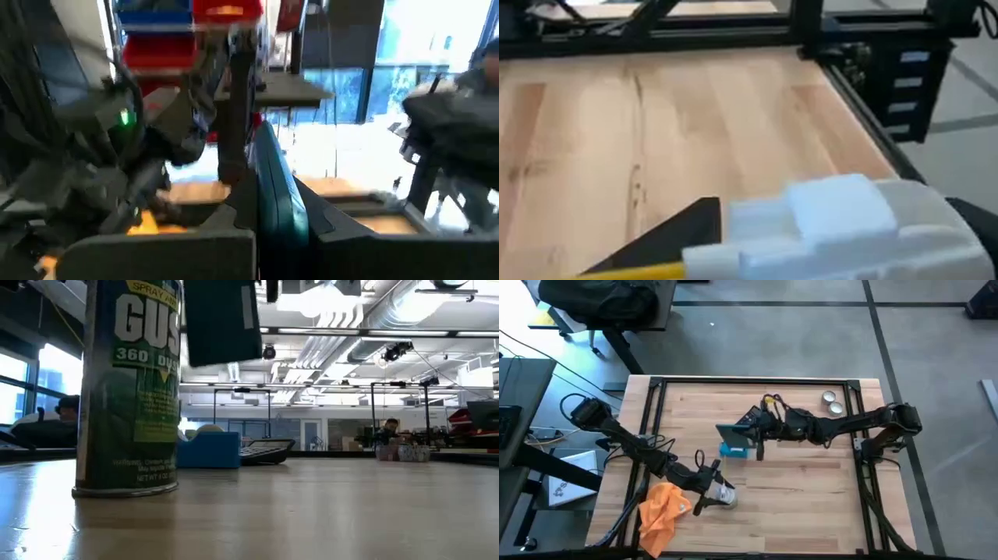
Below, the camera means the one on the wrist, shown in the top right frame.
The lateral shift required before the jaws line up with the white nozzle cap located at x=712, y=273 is 2.1 cm left.
